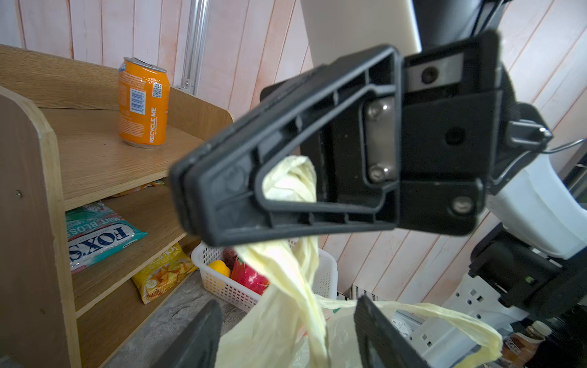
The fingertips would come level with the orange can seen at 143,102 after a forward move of 26.7 centimeters.
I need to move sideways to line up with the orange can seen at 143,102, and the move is 20.8 centimeters to the left.
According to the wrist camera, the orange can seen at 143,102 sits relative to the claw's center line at 6.0 centimeters up.
